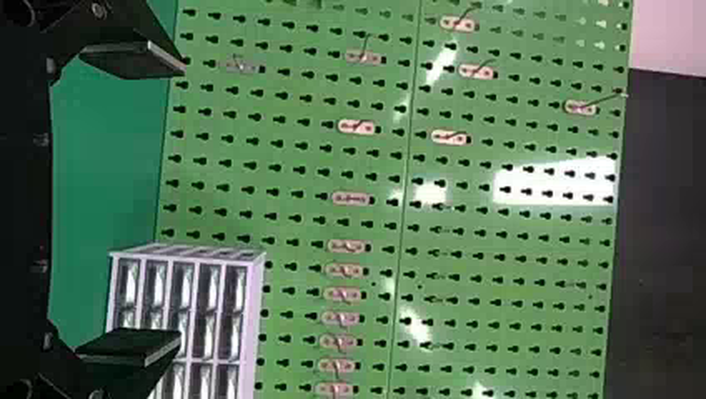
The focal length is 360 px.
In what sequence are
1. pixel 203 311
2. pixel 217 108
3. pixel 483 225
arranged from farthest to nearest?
pixel 483 225 → pixel 217 108 → pixel 203 311

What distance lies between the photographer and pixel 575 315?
80.0 cm

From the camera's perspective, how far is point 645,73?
2.857ft

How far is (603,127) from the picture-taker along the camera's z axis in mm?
807

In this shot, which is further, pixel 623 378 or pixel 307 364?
pixel 623 378

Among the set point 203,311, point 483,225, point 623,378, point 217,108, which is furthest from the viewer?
point 623,378

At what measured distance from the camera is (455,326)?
77.2 cm

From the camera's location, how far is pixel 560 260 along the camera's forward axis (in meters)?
0.810

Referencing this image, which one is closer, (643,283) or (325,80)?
(325,80)

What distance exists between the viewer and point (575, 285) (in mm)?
802

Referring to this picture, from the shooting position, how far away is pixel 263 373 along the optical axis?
73.2cm

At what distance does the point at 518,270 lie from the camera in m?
0.787

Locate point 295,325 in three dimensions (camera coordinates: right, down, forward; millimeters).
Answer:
(-117, 253, 738)

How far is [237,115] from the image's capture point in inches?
28.64

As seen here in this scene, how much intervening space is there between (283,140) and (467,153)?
391mm

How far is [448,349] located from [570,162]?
49.6 centimetres

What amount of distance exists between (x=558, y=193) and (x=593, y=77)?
0.913 ft

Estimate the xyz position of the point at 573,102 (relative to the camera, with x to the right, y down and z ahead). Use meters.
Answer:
(0.495, -0.224, 0.799)

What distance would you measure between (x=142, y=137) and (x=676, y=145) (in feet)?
3.950

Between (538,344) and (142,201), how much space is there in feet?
2.840

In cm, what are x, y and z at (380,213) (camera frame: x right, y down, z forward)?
(5.9, 2.4, 75.6)

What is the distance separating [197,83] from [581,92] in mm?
834

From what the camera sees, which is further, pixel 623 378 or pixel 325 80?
pixel 623 378
